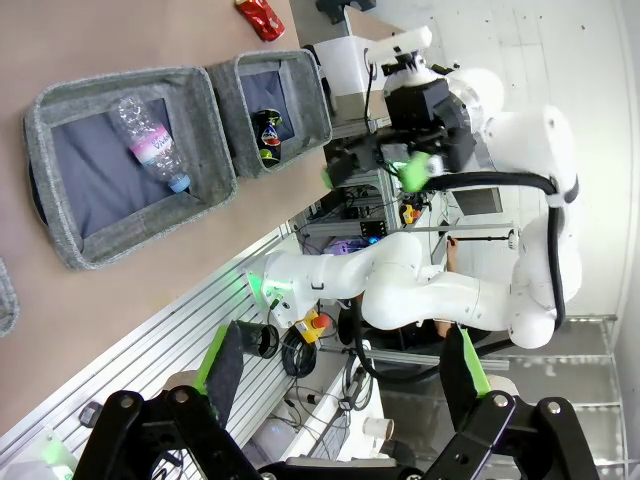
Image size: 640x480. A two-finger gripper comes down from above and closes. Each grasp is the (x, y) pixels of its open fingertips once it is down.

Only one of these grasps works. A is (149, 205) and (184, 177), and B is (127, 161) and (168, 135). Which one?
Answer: B

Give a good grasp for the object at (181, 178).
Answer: [[116, 142], [157, 112]]

